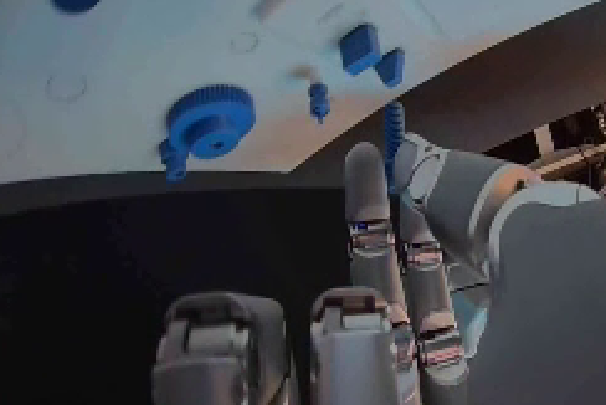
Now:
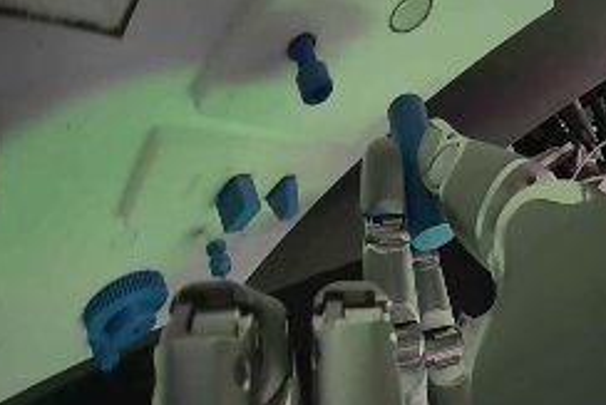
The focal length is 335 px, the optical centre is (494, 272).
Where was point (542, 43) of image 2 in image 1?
out of view
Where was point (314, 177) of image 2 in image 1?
[417, 62]
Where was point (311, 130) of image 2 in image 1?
[435, 13]
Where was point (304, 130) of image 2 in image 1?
[430, 10]
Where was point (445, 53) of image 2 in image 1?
out of view
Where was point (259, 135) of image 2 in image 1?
out of view
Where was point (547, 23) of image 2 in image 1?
out of view
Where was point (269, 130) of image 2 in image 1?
out of view
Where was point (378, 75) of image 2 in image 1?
out of view
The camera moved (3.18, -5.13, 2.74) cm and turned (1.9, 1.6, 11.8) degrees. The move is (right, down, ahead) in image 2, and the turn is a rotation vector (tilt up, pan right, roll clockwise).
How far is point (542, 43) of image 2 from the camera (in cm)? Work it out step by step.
In image 1: out of view, so can't triangulate
Depth by eye ≈ 27.8 cm
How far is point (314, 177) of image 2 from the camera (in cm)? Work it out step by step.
In image 1: (417, 62)
Lens distortion: too large to triangulate
Depth by eye ≈ 21.2 cm
